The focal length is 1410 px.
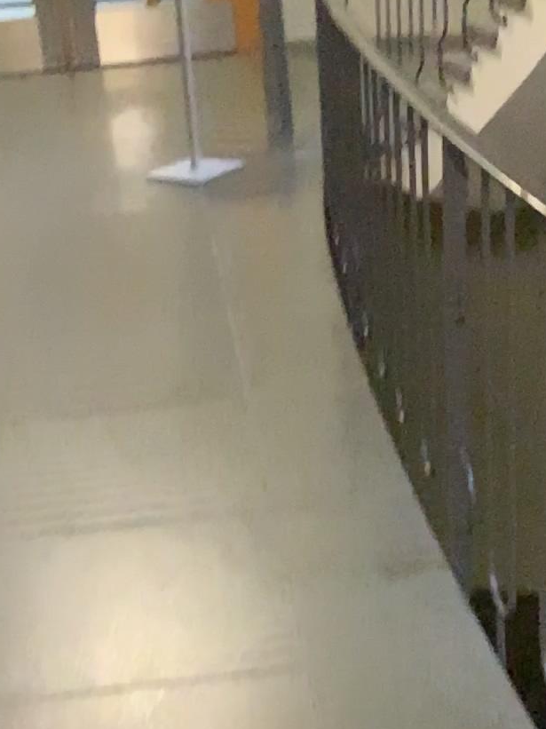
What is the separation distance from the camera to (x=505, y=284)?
229cm

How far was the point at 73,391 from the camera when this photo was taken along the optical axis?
12.9ft

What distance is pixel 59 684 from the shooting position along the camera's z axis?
2.58m

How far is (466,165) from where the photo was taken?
97.5 inches

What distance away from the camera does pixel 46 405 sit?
151 inches

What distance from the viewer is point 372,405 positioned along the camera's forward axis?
3.72m

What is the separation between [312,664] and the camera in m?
2.59

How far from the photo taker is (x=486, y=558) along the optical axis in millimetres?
2483

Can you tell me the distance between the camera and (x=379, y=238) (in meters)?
3.69
